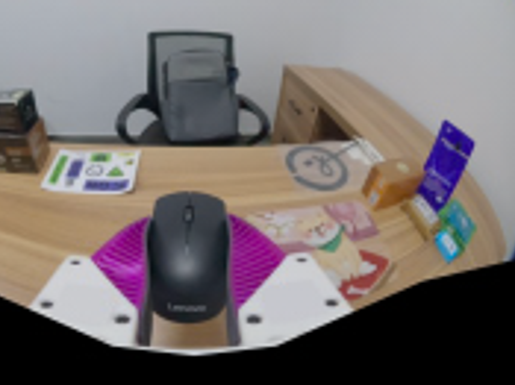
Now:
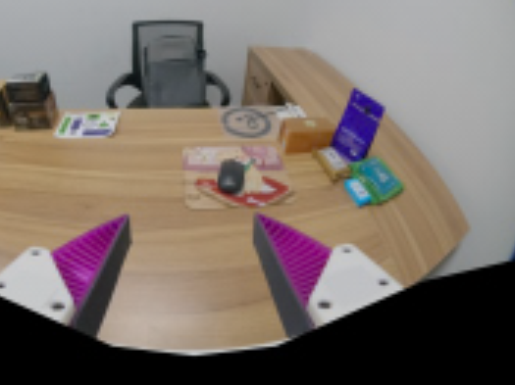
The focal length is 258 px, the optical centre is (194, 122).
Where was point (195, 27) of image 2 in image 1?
[224, 41]
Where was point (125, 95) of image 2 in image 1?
[138, 121]
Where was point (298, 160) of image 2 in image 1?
[388, 217]
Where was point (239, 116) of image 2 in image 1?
[307, 158]
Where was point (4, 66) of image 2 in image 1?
[0, 80]
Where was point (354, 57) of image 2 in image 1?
[402, 78]
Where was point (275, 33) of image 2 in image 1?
[306, 51]
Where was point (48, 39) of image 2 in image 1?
[49, 51]
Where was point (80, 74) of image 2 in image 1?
[85, 94]
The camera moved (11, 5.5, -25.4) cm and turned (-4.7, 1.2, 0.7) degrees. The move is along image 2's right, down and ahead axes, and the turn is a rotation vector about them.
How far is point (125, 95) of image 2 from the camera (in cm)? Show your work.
Same point in image 1: (138, 121)
Lens distortion: small
Without the rotation = (138, 121) rotated by (4.7, -1.2, -0.7) degrees = (132, 100)
Disparity in x = 132 - 125 = 7 px, too small to triangulate
Estimated depth ~ 202.8 cm
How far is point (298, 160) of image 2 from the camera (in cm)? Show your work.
Same point in image 1: (388, 217)
Lens distortion: too large to triangulate
Estimated depth ~ 66.4 cm
